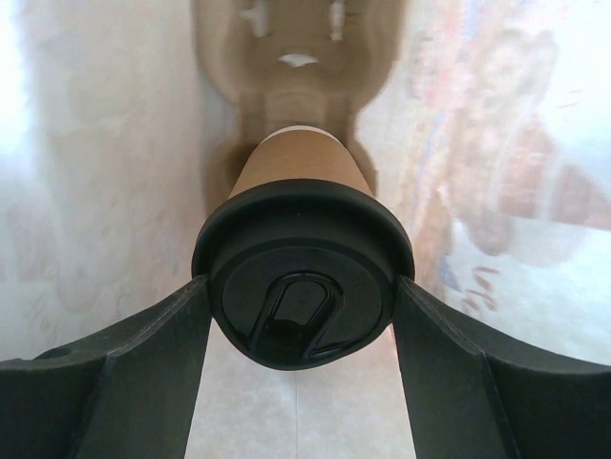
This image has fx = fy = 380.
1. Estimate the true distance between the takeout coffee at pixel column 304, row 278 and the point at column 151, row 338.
about 2.3 in
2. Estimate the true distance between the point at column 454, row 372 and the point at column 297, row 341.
about 3.0 in
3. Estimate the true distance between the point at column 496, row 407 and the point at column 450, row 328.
about 1.1 in
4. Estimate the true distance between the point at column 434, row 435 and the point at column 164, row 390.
about 2.8 in
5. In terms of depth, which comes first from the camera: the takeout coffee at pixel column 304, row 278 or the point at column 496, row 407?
the point at column 496, row 407
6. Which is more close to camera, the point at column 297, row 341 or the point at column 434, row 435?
the point at column 434, row 435
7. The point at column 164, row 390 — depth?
about 3.8 in
